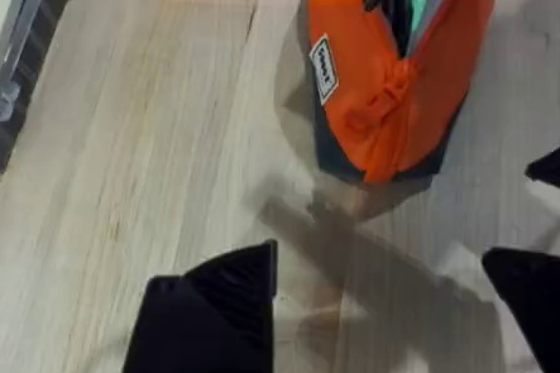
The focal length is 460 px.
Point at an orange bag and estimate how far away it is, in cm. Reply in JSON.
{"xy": [388, 96], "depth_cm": 22.2}
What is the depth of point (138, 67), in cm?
32.2
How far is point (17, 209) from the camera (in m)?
0.293
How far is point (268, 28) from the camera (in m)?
0.332
